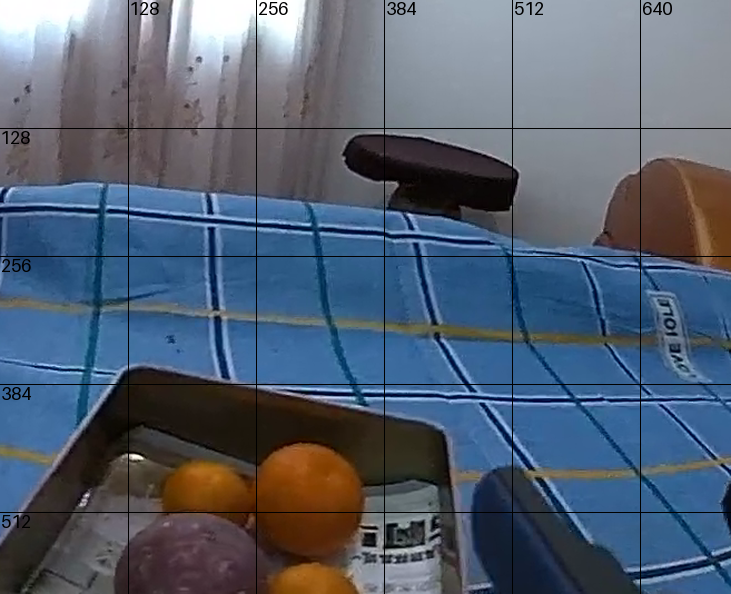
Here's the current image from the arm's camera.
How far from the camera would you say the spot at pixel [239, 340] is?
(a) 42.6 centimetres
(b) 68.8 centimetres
(a) 42.6 centimetres
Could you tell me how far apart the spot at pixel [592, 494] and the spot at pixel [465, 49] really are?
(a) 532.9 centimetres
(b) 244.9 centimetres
(b) 244.9 centimetres
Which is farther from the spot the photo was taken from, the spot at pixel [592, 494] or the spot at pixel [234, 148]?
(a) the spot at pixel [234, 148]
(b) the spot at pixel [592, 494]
(a) the spot at pixel [234, 148]
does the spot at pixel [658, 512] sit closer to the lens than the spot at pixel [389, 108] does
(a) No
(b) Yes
(b) Yes
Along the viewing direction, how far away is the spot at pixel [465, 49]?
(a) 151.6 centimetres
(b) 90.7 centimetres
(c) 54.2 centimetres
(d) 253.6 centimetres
(d) 253.6 centimetres
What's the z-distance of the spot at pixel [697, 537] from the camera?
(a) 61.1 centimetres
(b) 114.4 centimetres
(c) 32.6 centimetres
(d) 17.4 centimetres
(c) 32.6 centimetres
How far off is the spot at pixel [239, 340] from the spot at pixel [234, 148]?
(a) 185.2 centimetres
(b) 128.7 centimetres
(a) 185.2 centimetres
